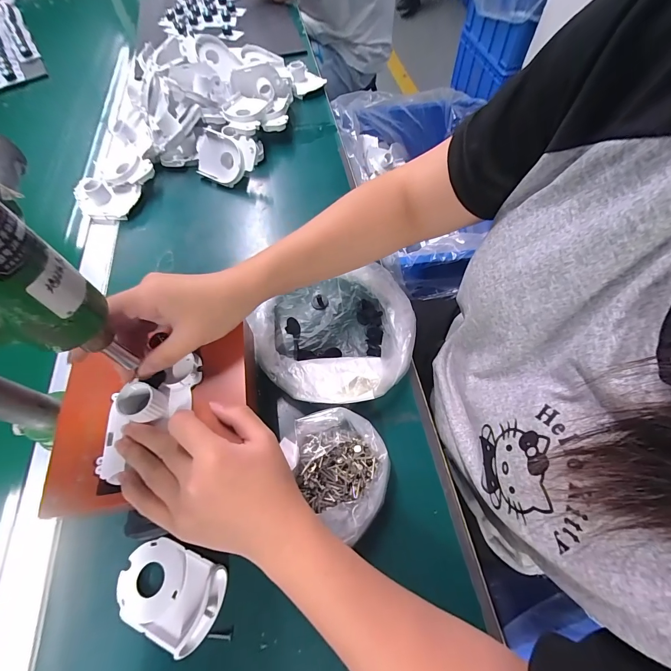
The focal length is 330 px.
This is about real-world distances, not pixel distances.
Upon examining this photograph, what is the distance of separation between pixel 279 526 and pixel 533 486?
16.4cm

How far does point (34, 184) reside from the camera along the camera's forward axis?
0.80m

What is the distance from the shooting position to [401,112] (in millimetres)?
846

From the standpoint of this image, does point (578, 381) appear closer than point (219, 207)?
Yes

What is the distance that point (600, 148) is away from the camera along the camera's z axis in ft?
0.63

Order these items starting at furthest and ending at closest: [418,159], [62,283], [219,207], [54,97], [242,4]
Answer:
[242,4]
[54,97]
[219,207]
[418,159]
[62,283]

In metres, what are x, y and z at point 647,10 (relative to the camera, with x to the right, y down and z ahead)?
(0.153, -0.160, 0.161)

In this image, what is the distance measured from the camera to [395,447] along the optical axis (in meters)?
0.32

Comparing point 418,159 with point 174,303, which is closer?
point 174,303

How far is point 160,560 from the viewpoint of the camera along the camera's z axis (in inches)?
10.66

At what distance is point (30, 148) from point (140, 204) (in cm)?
53.3

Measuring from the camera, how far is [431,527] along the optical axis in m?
0.29

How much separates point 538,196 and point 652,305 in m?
0.10

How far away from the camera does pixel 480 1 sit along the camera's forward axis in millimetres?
1278

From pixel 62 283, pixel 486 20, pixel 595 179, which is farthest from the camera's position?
pixel 486 20

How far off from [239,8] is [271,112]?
49.9 centimetres

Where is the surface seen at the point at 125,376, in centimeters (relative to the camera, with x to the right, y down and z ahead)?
(-16.1, 3.2, 25.2)

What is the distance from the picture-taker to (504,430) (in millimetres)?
241

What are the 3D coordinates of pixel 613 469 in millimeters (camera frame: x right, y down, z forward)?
(144, 69, 170)

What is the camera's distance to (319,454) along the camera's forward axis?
0.29 meters

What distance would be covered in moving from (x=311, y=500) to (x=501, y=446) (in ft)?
0.51

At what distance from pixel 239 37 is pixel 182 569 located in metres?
0.96

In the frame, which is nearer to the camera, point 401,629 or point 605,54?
point 605,54
